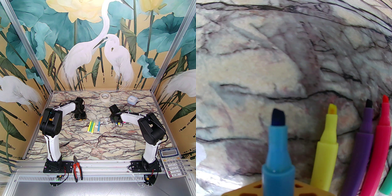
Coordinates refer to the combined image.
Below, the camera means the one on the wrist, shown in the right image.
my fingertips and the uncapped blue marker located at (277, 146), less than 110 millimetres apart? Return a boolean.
true

